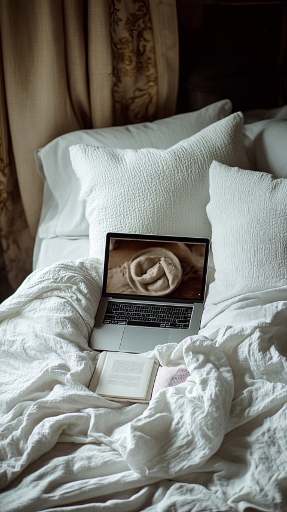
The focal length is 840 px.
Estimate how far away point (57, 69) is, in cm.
286.5
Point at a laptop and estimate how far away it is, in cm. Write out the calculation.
Location: (150, 291)
Edge pixels: (108, 350), (188, 238)
Size in pixels = √((188 - 108)² + (350 - 238)²) = 138 px
Actual size ≈ 39.6 cm
Depth = focal length × actual size / size in pixels = 840 × 39.6 / 138 = 241.0 cm
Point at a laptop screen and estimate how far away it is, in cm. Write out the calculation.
Location: (155, 267)
Edge pixels: (105, 264), (205, 269)
Size in pixels = √((205 - 105)² + (269 - 264)²) = 100 px
Actual size ≈ 29.0 cm
Depth = focal length × actual size / size in pixels = 840 × 29.0 / 100 = 243.6 cm
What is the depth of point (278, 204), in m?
2.329
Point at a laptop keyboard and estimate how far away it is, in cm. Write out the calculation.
Location: (147, 315)
Edge pixels: (106, 313), (191, 316)
Size in pixels = √((191 - 106)² + (316 - 313)²) = 85 px
Actual size ≈ 24.1 cm
Depth = focal length × actual size / size in pixels = 840 × 24.1 / 85 = 238.2 cm
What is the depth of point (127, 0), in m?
2.876
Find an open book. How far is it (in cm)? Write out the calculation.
Location: (133, 377)
Edge pixels: (92, 377), (186, 377)
Size in pixels = 186 - 92 = 94 px
Actual size ≈ 24.0 cm
Depth = focal length × actual size / size in pixels = 840 × 24.0 / 94 = 214.5 cm
